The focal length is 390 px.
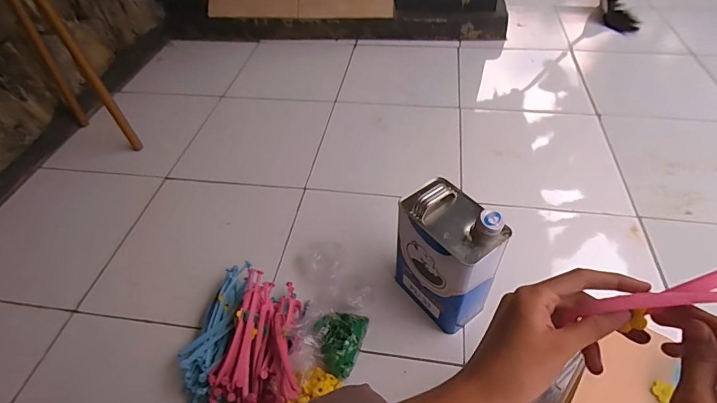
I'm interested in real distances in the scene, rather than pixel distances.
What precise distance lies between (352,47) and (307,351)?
1.14m

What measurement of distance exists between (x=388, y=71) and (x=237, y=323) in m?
1.00

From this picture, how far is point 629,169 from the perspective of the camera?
37.99 inches

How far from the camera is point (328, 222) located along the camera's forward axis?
3.054 feet

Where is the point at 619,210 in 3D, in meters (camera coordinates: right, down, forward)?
(0.598, 0.020, 0.896)

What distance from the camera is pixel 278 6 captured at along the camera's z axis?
146.3cm

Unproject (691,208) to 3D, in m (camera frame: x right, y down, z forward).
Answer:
(0.755, 0.015, 0.886)

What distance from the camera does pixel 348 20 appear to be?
4.696 ft

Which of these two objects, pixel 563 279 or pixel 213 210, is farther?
pixel 213 210

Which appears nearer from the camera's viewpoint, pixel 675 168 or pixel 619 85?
pixel 675 168

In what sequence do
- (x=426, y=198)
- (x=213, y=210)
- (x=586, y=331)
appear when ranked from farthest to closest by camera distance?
(x=213, y=210) > (x=426, y=198) > (x=586, y=331)

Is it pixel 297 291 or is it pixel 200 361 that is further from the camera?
pixel 297 291

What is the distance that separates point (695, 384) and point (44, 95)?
54.98 inches

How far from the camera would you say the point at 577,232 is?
0.85m

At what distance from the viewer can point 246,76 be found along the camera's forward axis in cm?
137.1

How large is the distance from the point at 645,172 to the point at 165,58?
1.58 metres

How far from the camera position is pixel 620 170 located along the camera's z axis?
96.8 cm

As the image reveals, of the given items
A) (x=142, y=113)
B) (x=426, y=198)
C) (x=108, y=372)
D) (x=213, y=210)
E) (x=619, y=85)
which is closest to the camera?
(x=426, y=198)

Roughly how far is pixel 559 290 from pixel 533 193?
0.76m

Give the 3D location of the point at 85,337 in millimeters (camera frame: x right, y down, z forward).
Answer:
(-525, 261, 751)

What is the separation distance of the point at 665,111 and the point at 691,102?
76 mm

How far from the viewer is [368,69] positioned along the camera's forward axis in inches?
53.34

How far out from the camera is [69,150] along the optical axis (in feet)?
3.54
